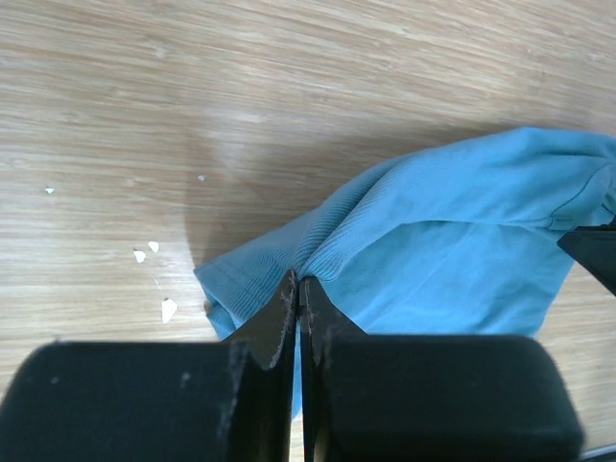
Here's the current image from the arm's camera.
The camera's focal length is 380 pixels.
Input: Of the point at (355, 90) and the point at (332, 333), which is a longer way from the camera? Tell me briefly.
Output: The point at (355, 90) is the more distant one.
Input: Would you say the point at (78, 318) is behind the point at (492, 183), depth-wise, from the camera's view?
Output: No
Input: How far apart, point to point, are the point at (492, 183) and the point at (58, 331)? [mm] Tell me briefly.
Output: Close to 308 millimeters.
Input: How long would a straight line from the point at (355, 90) to the point at (332, 333) be? [mm] Tell me briefly.
Output: About 201 millimeters apart.
Input: how far away is the point at (177, 260) from the point at (387, 90)
[mm] Tell me briefly.
Output: They're about 178 millimeters apart.
Input: Tell me how far into the scene the point at (177, 260) sits, measured from the camera. [mm] Tell me briefly.
Output: Around 240 millimeters.
